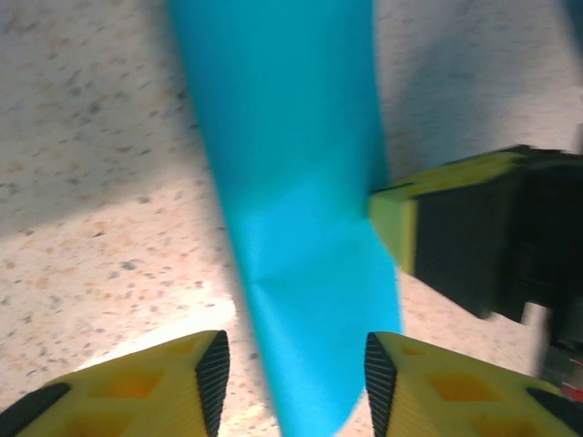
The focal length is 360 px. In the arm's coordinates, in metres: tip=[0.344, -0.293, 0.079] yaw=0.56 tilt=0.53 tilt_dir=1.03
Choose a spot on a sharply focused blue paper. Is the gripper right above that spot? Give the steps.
Sharply focused blue paper: at (280, 72)
Spot straight below the gripper: (224, 263)
Error right in the picture ≈ 0.025 m
Error up in the picture ≈ 0.078 m
Picture right, in the arm's axes = (cos(yaw), sin(yaw)) = (cos(0.56), sin(0.56)) = (0.847, 0.531)
Picture up, in the arm's axes = (-sin(yaw), cos(yaw)) = (-0.531, 0.847)
Move = error right × picture right + error up × picture up = 0.025 × (0.847, 0.531) + 0.078 × (-0.531, 0.847) = (-0.020, 0.079) m
New position = tip + move = (0.344, -0.293) + (-0.020, 0.079) = (0.324, -0.214) m
Distance to move = √((-0.020)² + 0.079²) = 0.081 m
Lined up (within 0.02 m)? 0.081 ≥ 0.02, so no
